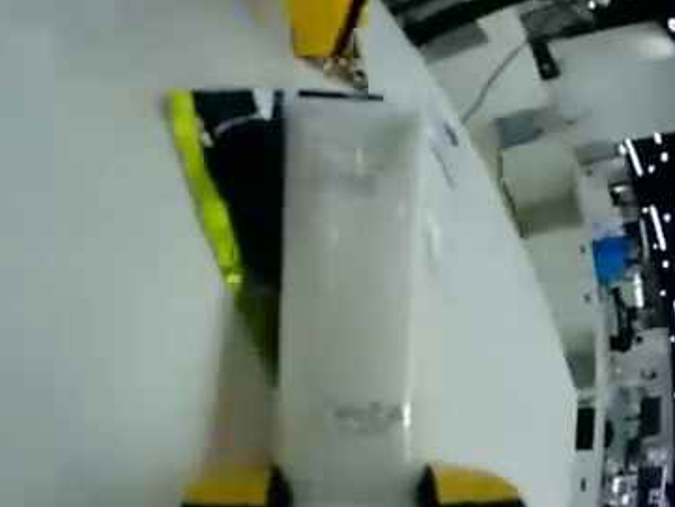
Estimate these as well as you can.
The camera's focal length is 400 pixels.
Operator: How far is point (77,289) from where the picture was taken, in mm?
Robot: Its depth is about 85 millimeters.
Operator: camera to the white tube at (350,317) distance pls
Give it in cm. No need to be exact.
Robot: That's 10 centimeters.
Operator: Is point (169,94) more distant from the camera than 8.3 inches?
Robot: No
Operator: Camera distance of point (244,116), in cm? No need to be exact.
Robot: 14 centimeters, roughly.
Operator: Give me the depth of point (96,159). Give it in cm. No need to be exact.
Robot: 9 centimeters or so.
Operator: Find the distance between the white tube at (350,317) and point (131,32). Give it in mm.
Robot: About 121 millimeters.
